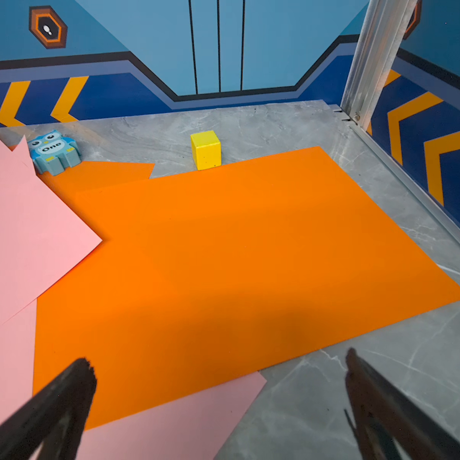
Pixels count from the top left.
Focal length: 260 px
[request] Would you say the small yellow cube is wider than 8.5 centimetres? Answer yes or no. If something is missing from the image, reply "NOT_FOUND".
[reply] No.
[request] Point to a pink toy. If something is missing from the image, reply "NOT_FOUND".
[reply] NOT_FOUND
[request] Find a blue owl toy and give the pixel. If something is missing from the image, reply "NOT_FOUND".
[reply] <53, 151>
